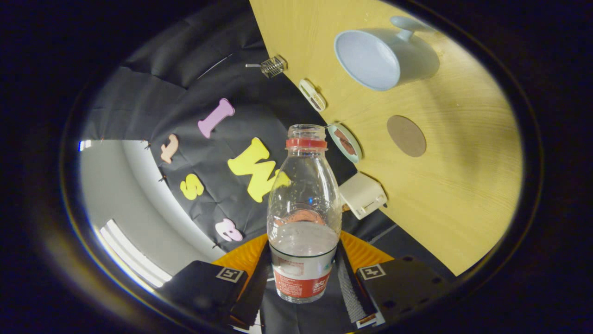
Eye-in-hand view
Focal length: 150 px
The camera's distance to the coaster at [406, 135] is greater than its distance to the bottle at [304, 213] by 141 millimeters.
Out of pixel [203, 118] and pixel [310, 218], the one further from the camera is pixel [203, 118].
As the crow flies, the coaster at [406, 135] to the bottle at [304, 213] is 272 millimeters.
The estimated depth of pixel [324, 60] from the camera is 264 millimeters.
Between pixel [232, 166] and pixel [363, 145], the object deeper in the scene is pixel [232, 166].
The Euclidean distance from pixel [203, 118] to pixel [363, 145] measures 1006 millimeters.
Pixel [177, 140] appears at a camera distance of 888 millimeters.
